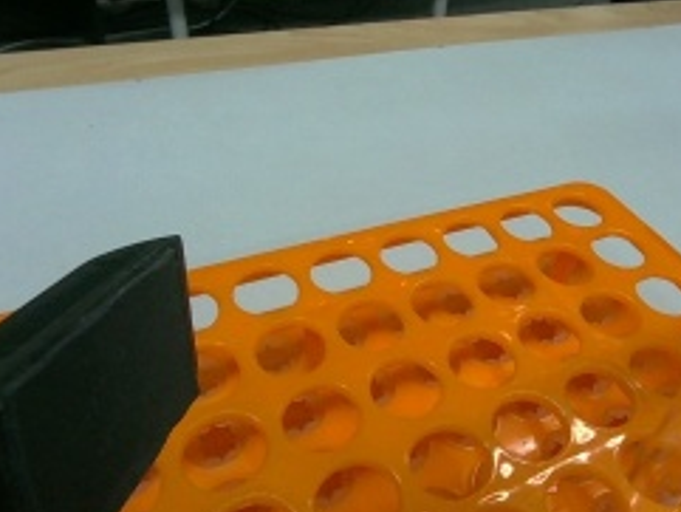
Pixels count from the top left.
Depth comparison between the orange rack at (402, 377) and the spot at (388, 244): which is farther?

the spot at (388, 244)

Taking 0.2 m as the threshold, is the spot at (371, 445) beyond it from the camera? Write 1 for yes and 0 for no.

0

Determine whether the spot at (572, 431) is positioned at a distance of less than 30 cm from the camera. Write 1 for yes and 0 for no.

1

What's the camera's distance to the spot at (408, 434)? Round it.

15 cm

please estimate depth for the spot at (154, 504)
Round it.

14 cm

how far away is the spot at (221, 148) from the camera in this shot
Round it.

32 cm

